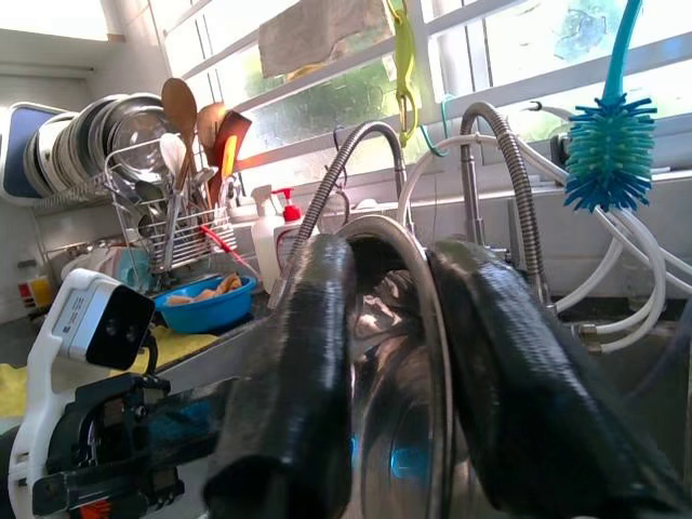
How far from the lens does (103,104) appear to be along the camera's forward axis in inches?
32.43

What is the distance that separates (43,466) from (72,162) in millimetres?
880

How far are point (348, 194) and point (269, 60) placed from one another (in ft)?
0.908

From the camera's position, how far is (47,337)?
20.2 centimetres

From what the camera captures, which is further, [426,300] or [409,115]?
[409,115]

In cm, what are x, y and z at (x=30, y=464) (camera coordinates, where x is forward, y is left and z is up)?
(16.9, 12.3, -8.3)

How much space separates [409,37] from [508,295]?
1.920 ft

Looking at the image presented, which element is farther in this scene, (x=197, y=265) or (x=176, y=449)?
(x=197, y=265)

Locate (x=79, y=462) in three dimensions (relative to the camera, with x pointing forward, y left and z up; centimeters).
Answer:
(17.6, 10.8, -8.6)

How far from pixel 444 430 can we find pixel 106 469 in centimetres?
17.0

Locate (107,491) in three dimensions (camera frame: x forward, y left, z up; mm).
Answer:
(175, 96, -97)

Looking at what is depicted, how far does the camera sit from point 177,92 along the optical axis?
2.337 ft

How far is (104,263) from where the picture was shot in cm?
87.5

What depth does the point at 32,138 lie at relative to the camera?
998mm

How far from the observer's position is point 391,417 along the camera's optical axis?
124mm

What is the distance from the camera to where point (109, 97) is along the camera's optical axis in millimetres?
824

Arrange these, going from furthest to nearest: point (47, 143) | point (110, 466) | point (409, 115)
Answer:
point (47, 143)
point (409, 115)
point (110, 466)

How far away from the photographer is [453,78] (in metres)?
0.605

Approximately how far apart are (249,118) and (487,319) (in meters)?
0.920

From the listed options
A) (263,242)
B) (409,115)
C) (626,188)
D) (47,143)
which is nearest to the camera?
(626,188)

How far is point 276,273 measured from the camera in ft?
2.520

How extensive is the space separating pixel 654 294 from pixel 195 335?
577 mm
